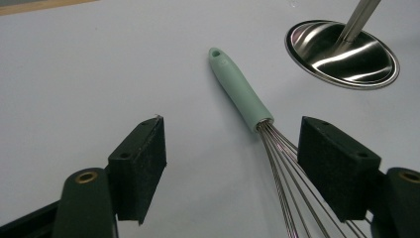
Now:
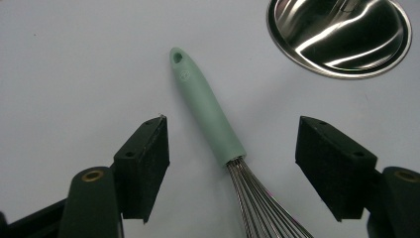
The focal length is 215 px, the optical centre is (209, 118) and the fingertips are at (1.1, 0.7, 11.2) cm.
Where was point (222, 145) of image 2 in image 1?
[253, 110]
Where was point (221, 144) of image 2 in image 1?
[251, 109]
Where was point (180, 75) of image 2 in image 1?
[219, 62]
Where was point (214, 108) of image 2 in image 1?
[245, 84]
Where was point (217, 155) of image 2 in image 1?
[247, 120]
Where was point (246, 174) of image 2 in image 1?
[276, 135]
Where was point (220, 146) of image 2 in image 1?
[250, 110]
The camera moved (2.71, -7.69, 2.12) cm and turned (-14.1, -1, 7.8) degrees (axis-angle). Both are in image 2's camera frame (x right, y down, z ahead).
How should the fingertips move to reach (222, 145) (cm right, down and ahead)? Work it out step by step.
Same point in image 1: (253, 110)
Lens distortion: small
Corrected for the turn = (253, 110) rotated by (14.1, 1, -7.8) degrees = (254, 49)
Disparity in y = 49 - 145 = -96 px
Pixels from centre = 49 - 118 = -69 px
Depth = (focal length × move down - pixels from centre × move ahead) / disparity = (215 × (-7.69) - (-69) × 2.12) / (-96) = (-1653.35 - (-146.28)) / (-96) = -1507.07 / (-96) = 15.7 cm
Right of the camera = (x - centre x) × depth / focal length = (222 - 209) × 15.7 / 215 = 0.9 cm
Down from the camera = (y - centre y) × depth / focal length = (145 - 118) × 15.7 / 215 = 2.0 cm
Offset = (right, down, depth) - fingertips = (0.9, 2.0, 15.7) - (1.1, 0.7, 11.2) = (-0.2, 1.3, 4.5) cm
Would the fingertips close on that exact spot? no
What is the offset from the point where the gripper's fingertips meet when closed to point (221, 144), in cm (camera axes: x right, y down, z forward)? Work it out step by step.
Same point in image 1: (251, 109)
Lens distortion: small
Corrected for the turn = (251, 109) rotated by (14.1, 1, -7.8) degrees = (252, 48)
Disparity in y = 48 - 144 = -96 px
Pixels from centre = 48 - 118 = -70 px
Depth = (focal length × move down - pixels from centre × move ahead) / disparity = (215 × (-7.69) - (-70) × 2.12) / (-96) = (-1653.35 - (-148.4)) / (-96) = -1504.95 / (-96) = 15.7 cm
Right of the camera = (x - centre x) × depth / focal length = (221 - 209) × 15.7 / 215 = 0.9 cm
Down from the camera = (y - centre y) × depth / focal length = (144 - 118) × 15.7 / 215 = 1.9 cm
Offset = (right, down, depth) - fingertips = (0.9, 1.9, 15.7) - (1.1, 0.7, 11.2) = (-0.2, 1.2, 4.5) cm
Would the fingertips close on that exact spot? no
